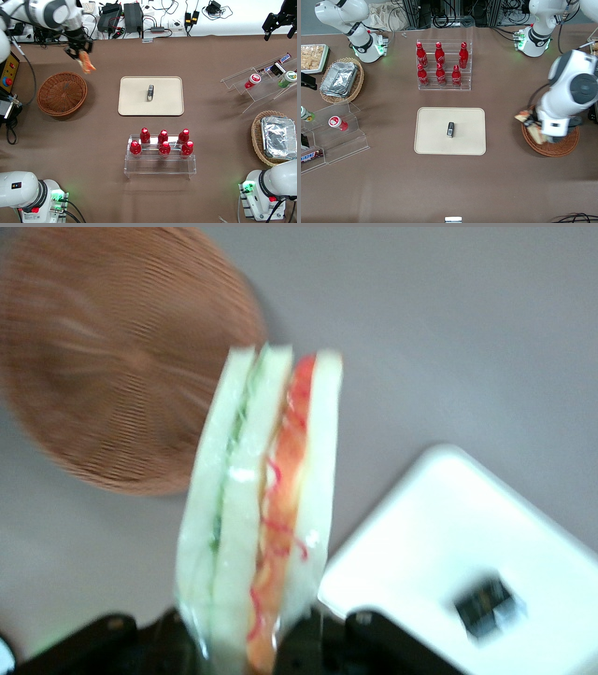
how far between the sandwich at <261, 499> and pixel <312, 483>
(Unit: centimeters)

~1.6 centimeters

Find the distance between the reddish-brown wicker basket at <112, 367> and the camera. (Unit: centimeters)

About 41.4 centimeters from the camera.

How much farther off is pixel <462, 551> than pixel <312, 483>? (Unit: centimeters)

It's 34.3 centimeters farther away.

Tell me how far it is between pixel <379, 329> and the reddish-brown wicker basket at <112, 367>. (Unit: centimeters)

30.5 centimeters or so.

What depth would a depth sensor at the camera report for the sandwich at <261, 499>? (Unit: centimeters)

10.7 centimeters.

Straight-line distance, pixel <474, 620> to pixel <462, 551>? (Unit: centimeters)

That's roughly 8.4 centimeters.

